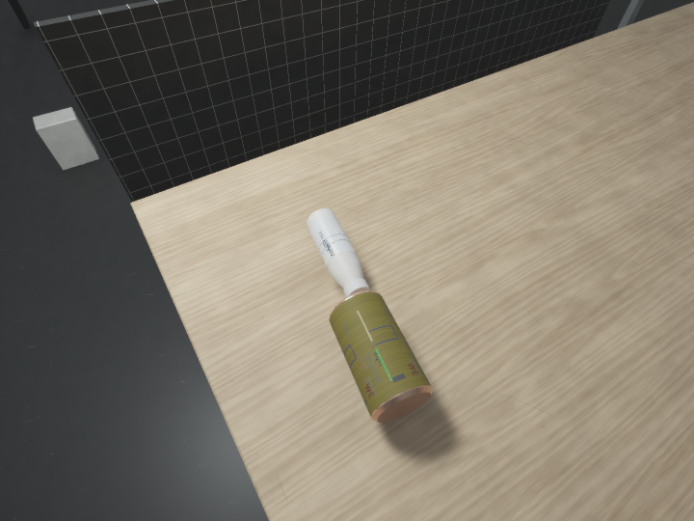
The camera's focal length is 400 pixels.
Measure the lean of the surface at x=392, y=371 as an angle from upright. approx. 84°
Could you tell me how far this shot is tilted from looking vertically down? approx. 38°
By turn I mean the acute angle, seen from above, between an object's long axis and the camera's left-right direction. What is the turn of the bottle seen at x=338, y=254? approx. 68°
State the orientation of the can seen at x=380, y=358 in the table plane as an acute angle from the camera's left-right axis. approx. 68°
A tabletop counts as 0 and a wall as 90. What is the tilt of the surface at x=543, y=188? approx. 0°
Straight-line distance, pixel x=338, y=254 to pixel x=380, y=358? approx. 16 cm
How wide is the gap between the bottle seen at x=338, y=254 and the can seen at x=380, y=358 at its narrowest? approx. 2 cm
